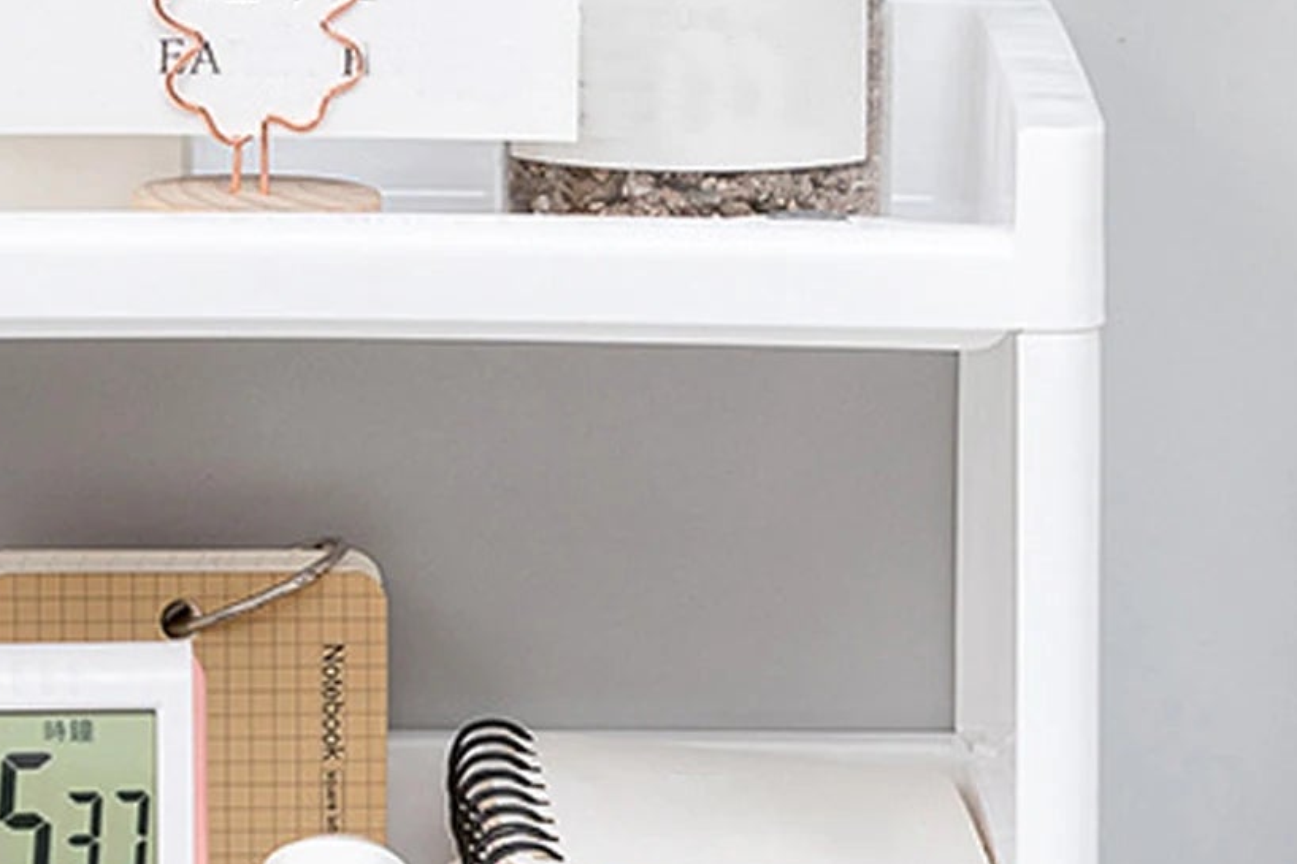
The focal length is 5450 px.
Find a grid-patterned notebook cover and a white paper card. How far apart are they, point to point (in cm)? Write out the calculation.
Grid-patterned notebook cover: at (252, 696), depth ≈ 138.1 cm
White paper card: at (411, 16), depth ≈ 127.7 cm
Gap across the image ≈ 17.1 cm
Depth gap = 138.1 − 127.7 = 10.4 cm
Total distance = √(gap across the image² + depth gap²) = √(17.1² + 10.4²) = 20.0 cm
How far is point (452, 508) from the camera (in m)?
1.448
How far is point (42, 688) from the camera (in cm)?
129.6
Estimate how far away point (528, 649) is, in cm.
145.3
